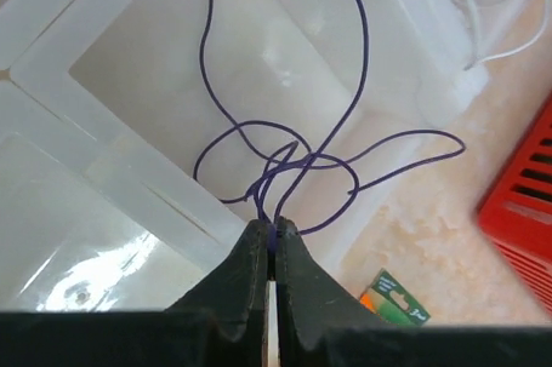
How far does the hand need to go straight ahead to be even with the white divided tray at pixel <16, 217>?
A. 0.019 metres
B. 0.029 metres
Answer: B.
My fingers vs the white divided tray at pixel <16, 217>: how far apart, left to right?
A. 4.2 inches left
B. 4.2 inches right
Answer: A.
